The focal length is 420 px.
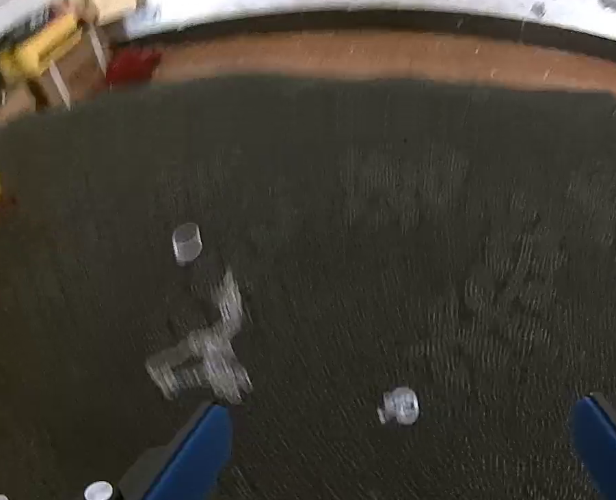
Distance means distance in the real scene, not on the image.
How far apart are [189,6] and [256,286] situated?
1631 millimetres

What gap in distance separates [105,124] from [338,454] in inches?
15.59

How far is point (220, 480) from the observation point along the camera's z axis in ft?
0.582

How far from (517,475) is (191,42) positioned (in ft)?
5.974

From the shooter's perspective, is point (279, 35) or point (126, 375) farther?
point (279, 35)

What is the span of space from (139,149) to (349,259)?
0.765 ft

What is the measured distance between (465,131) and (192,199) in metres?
0.210

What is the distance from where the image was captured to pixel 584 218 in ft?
0.763

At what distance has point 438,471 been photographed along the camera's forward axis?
162 millimetres

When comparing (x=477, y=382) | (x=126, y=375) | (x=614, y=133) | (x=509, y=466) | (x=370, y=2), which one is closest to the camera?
(x=509, y=466)

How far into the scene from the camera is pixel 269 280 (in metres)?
0.243

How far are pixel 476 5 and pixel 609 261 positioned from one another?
4.464 ft

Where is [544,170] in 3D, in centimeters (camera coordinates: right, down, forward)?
(16.7, -6.1, 26.3)

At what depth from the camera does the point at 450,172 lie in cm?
27.3

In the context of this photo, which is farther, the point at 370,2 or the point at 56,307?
the point at 370,2

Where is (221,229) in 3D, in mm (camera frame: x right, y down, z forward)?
(-58, -14, 274)

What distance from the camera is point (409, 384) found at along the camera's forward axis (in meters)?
0.191

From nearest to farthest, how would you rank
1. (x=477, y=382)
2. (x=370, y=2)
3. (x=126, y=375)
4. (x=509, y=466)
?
(x=509, y=466) → (x=477, y=382) → (x=126, y=375) → (x=370, y=2)

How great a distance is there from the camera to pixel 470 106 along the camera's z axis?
0.319 metres

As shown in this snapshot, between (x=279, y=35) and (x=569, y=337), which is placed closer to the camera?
(x=569, y=337)

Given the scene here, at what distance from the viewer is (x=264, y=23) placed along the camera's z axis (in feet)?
4.765

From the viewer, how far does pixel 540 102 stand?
315 mm

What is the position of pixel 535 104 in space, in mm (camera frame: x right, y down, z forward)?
(193, -134, 315)
